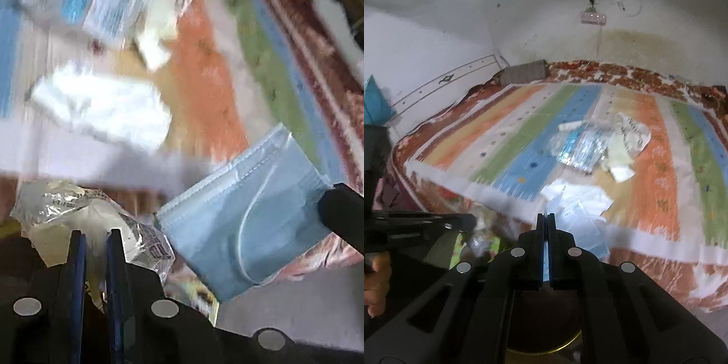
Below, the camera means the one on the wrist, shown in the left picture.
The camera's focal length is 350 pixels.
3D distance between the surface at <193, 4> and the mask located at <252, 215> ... 500 mm
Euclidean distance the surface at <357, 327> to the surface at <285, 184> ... 1917 mm
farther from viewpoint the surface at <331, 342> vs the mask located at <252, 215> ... The surface at <331, 342>
